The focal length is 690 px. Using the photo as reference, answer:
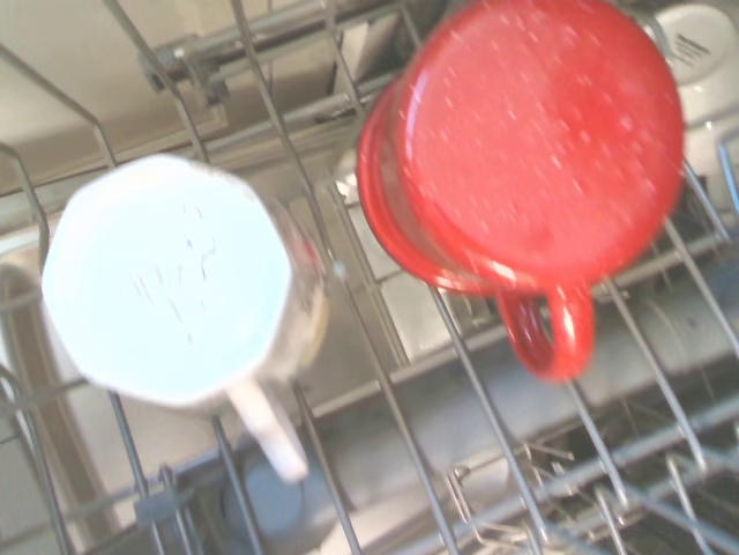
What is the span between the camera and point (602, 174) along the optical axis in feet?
0.595

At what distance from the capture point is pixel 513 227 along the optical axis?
0.182 metres

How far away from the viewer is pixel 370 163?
25.2cm

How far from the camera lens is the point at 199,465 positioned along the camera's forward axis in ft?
0.851

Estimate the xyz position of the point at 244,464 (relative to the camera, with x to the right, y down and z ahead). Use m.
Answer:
(-0.050, 0.068, 0.259)

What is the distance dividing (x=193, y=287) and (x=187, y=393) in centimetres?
2.6

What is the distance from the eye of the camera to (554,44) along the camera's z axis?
182 millimetres

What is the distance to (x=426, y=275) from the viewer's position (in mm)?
253

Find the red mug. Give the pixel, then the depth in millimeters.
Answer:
(537, 140), 182 millimeters

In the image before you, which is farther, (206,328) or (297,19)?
(297,19)

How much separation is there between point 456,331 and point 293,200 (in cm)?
34.6

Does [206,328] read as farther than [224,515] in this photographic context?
No

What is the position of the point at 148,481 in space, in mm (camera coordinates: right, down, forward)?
(-86, 75, 261)

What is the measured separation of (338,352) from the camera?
597mm

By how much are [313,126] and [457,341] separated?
14.55 inches

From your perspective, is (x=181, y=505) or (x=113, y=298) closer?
(x=113, y=298)

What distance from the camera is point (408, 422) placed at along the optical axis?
26.6 centimetres
